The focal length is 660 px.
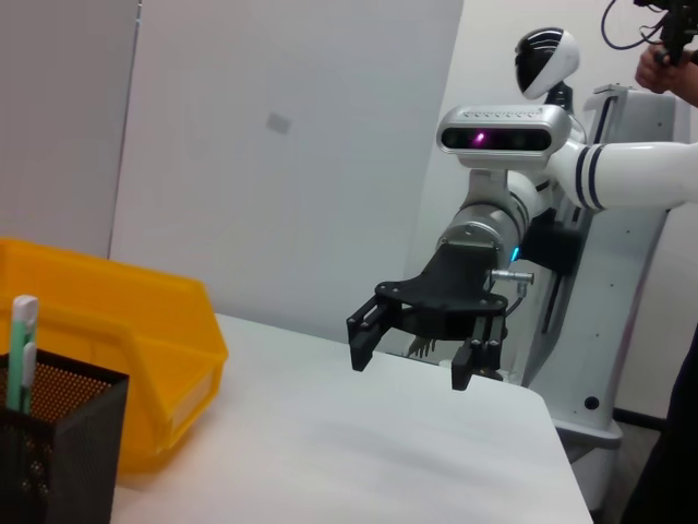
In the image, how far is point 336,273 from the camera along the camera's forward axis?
887 mm

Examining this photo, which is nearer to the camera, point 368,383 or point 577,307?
point 368,383

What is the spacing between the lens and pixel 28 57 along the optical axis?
64.3 centimetres

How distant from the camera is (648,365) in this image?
2.869 metres

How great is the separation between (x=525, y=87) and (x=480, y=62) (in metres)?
0.549

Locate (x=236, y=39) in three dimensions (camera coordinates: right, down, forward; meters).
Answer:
(-0.133, -0.284, 0.841)

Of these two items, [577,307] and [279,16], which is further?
[577,307]

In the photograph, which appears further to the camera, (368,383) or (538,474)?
(368,383)

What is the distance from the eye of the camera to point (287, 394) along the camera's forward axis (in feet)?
2.215

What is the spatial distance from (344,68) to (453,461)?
1.612ft

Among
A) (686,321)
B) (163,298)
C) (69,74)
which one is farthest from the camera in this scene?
(686,321)

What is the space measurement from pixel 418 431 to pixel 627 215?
151.2 cm

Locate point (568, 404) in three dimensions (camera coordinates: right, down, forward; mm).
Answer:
(698, 429, 2058)

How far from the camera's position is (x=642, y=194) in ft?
2.314

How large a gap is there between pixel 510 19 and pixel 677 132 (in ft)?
2.871

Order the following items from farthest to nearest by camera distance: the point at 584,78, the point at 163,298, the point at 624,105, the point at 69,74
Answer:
the point at 584,78 → the point at 624,105 → the point at 69,74 → the point at 163,298

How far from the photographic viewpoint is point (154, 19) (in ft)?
2.777

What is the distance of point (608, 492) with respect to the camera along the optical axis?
2243mm

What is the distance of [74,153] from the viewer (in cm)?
76.3

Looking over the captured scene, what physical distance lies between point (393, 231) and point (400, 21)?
0.260 meters

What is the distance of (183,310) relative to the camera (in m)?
0.578

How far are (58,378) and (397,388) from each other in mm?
423

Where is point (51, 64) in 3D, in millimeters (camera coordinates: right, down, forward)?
(-295, -204, 682)
